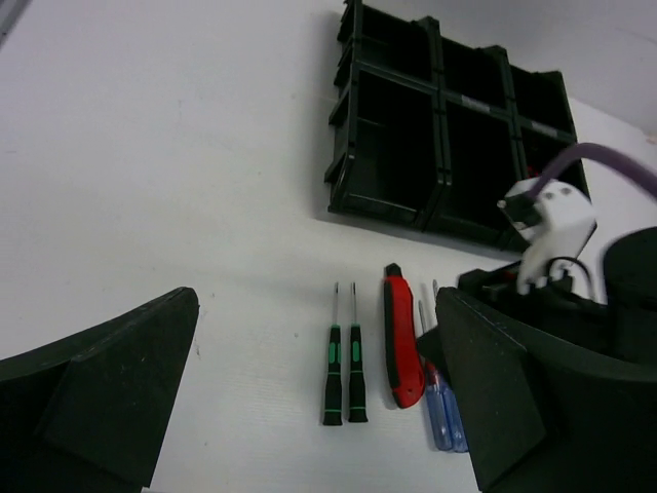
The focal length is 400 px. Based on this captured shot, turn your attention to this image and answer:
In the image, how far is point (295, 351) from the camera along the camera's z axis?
398 mm

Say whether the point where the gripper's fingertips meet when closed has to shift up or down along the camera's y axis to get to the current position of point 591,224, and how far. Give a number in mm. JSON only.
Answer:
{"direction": "up", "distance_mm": 34}

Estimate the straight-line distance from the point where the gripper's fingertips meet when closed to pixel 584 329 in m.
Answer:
0.187

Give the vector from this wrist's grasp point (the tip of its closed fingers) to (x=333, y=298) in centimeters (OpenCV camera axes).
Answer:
(0.8, 3.4, 28.4)

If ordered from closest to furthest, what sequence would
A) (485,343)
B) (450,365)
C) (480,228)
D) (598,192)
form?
(485,343) < (450,365) < (480,228) < (598,192)

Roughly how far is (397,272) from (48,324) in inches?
13.54

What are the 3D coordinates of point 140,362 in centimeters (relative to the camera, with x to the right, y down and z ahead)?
(-5.1, 2.9, 10.6)

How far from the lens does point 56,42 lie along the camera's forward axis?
0.426 meters

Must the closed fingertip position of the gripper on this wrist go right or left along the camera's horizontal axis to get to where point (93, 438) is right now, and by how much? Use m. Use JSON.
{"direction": "left", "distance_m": 0.046}

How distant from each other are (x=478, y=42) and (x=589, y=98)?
0.266 m

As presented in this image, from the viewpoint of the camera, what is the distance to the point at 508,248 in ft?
1.688

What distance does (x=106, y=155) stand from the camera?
1.316 feet

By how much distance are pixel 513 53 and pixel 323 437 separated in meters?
0.697

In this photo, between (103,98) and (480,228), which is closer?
(103,98)

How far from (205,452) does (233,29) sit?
1.633 ft

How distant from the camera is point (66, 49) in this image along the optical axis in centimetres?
42.7

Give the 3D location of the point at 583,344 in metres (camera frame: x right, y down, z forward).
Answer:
(0.152, 0.056, 0.238)

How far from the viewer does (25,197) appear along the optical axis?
0.360 meters

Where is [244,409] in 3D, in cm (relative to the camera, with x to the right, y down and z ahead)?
(-7.8, 14.3, 36.2)

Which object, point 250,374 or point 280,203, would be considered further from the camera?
point 280,203

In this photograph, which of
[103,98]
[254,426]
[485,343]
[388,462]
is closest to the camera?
[485,343]

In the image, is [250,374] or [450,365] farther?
[250,374]

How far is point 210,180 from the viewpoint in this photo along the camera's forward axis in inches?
17.02

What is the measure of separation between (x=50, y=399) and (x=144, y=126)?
417 mm

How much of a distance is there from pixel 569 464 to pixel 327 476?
0.344m

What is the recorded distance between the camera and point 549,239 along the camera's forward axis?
251 millimetres

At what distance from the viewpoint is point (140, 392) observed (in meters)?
0.106
